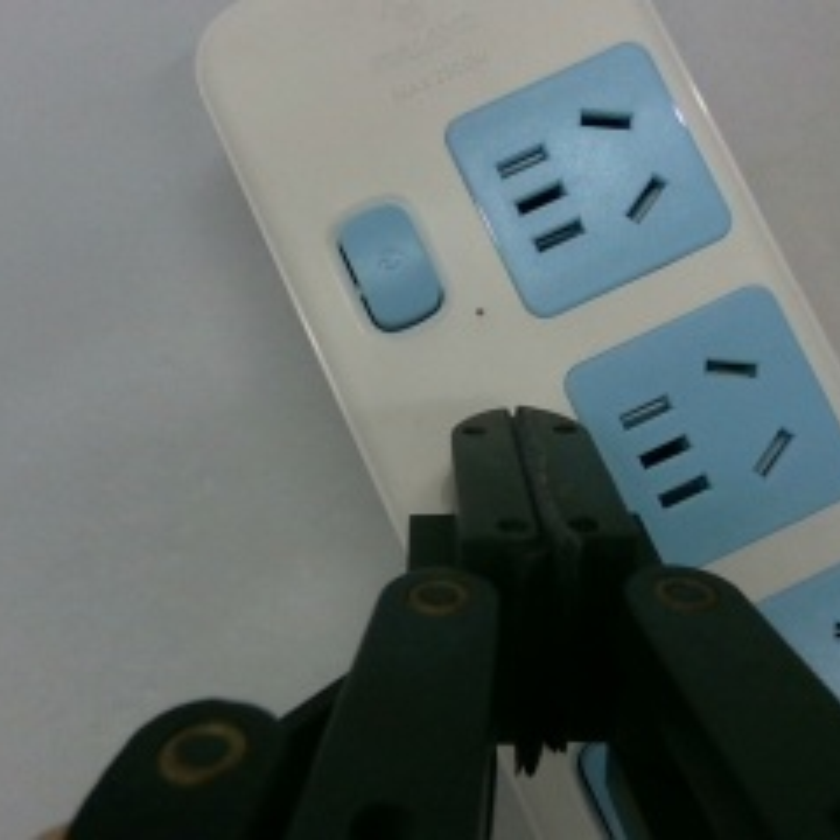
**how wide is the blue switch @ (390, 267), more than 3 cm?**
Nope

**What distance is the blue switch @ (390, 267) from the camera at?**
11.4 cm

**Roughly how long would you say the blue switch @ (390, 267) is?**
1.8 cm

